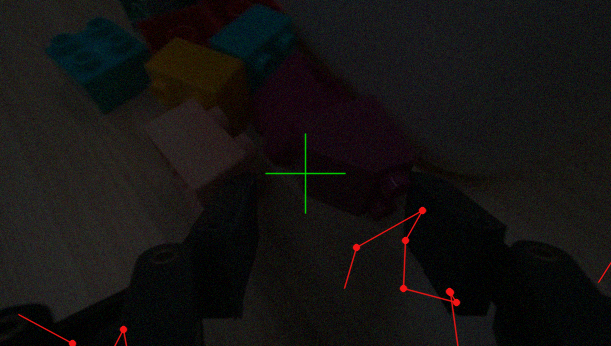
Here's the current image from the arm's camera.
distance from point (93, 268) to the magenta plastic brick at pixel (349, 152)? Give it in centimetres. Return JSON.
{"answer_cm": 9.5}
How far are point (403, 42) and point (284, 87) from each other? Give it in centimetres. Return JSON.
{"answer_cm": 4.1}
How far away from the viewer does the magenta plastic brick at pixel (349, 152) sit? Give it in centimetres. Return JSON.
{"answer_cm": 8.7}
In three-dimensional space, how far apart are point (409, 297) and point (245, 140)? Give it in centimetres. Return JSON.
{"answer_cm": 7.9}
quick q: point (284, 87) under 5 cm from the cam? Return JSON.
{"answer": false}
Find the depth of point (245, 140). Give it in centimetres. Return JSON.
{"answer_cm": 11.4}
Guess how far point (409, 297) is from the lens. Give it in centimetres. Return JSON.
{"answer_cm": 10.5}
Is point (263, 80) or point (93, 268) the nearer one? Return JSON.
{"answer": "point (93, 268)"}
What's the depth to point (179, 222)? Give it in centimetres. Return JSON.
{"answer_cm": 11.6}
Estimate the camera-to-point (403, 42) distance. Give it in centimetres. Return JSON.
{"answer_cm": 10.0}
